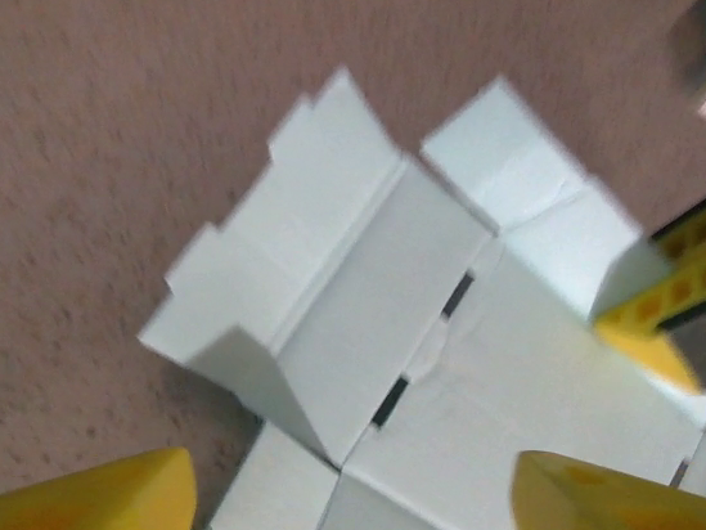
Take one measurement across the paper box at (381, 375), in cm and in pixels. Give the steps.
Actual size ≈ 15.3 cm
Edge pixels: (217, 511), (606, 191)
Size in the image = sqrt((606 - 217)^2 + (511 - 191)^2) = 504 px
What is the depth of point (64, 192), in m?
0.198
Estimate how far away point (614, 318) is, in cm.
18.8
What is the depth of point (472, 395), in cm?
18.5
